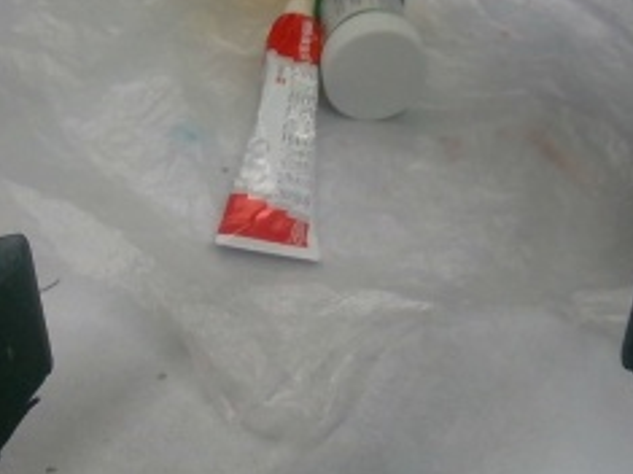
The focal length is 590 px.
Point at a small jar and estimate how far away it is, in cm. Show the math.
Pixel: (373, 68)
Edge pixels: (324, 46), (418, 38)
Apparent span = √((418 − 324)² + (46 − 38)²) = 94 px
Actual span ≈ 3.5 cm
Depth = focal length × actual span ÷ apparent span = 590 × 3.5 ÷ 94 = 22.0 cm
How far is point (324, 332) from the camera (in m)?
0.178
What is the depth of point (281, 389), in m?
0.165
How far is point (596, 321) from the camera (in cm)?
19.9
